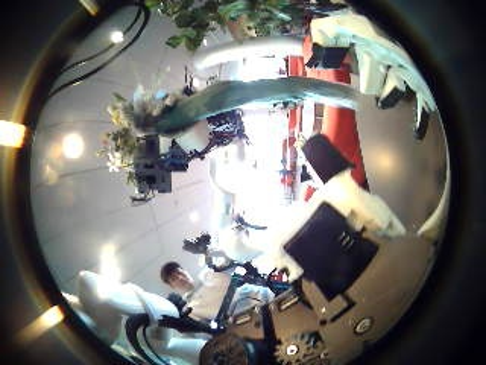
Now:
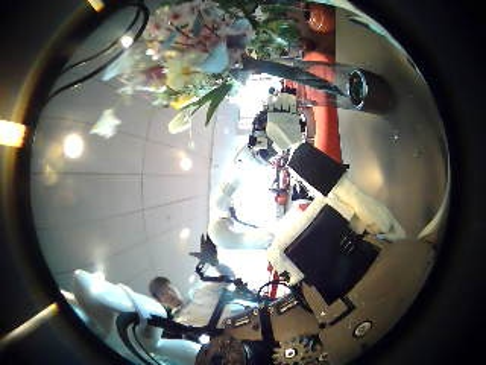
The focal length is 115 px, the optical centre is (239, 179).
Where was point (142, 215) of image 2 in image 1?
[149, 204]
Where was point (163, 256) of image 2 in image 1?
[173, 241]
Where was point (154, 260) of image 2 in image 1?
[165, 247]
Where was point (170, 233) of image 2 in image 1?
[181, 218]
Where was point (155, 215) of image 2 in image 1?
[164, 202]
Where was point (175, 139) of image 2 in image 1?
hidden
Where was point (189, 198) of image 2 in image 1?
[196, 183]
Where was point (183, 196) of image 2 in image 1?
[190, 182]
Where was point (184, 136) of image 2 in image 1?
hidden
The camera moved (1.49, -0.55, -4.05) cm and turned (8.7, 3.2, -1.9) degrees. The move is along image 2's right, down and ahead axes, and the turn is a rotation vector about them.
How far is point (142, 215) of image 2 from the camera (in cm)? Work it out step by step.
In image 1: (149, 204)
Lens distortion: too large to triangulate
Estimated depth ≈ 134.6 cm
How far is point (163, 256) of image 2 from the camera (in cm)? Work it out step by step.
In image 1: (173, 241)
Lens distortion: too large to triangulate
Estimated depth ≈ 161.9 cm
